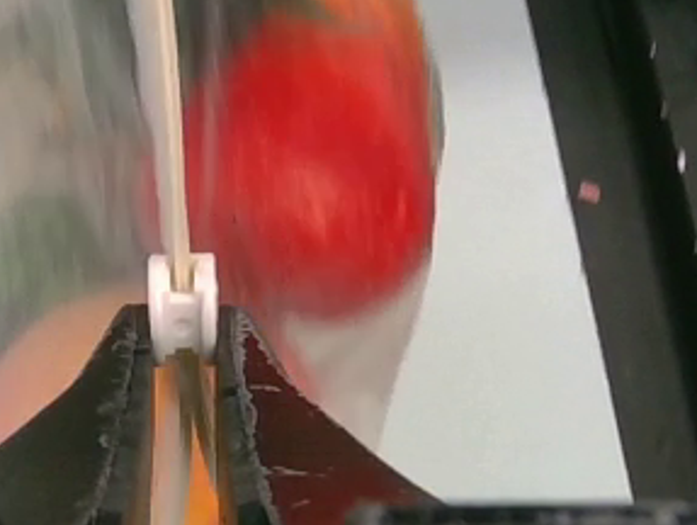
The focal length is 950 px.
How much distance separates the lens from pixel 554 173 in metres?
0.360

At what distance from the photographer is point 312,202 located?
0.175 m

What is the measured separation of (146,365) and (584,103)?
292 millimetres

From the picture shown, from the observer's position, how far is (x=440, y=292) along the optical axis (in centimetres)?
34.5

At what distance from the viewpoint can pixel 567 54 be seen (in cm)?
37.9

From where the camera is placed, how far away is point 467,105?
1.175ft

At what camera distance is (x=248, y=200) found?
17.1 centimetres

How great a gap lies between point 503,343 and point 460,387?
22mm

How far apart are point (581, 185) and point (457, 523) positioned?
343 millimetres

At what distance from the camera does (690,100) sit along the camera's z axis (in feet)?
1.212

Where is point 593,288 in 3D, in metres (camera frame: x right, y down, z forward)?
(0.087, 0.008, 0.359)

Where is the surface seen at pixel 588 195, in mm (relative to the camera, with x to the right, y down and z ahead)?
(87, -26, 366)

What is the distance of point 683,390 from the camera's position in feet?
1.175

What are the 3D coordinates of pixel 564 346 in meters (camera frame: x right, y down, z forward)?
(0.074, 0.028, 0.348)

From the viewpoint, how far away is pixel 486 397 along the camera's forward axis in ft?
1.119
